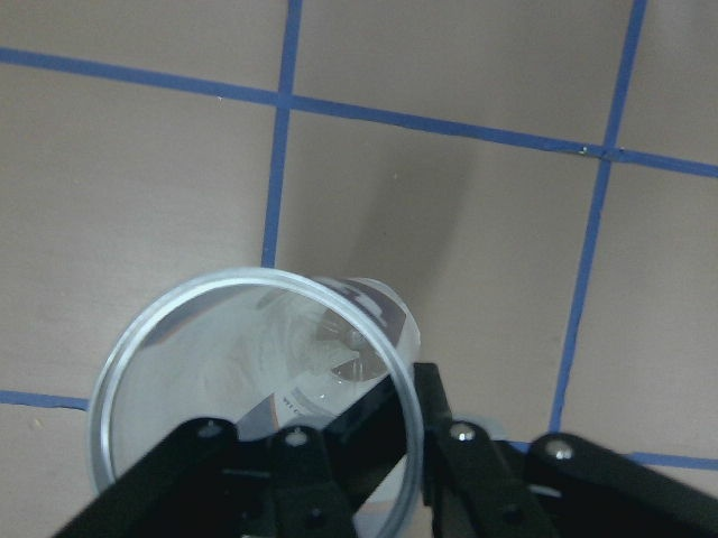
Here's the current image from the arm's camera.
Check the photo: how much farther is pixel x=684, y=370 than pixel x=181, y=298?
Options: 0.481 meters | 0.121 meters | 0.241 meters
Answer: 0.241 meters
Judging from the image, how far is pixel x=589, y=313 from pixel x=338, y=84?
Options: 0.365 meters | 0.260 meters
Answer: 0.260 meters
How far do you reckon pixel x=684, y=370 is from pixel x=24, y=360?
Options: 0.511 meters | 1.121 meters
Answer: 0.511 meters
